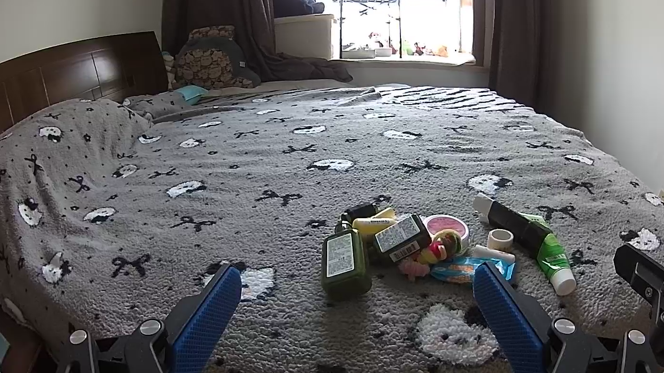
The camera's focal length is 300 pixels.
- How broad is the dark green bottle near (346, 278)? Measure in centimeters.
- 4.9 cm.
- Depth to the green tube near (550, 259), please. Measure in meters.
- 0.301 m.
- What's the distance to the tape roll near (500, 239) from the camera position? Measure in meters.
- 0.354 m.
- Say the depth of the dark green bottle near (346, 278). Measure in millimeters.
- 282 mm.
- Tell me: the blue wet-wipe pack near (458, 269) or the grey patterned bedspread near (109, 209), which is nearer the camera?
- The blue wet-wipe pack.
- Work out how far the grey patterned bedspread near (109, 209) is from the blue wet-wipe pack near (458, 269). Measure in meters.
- 0.650 m.
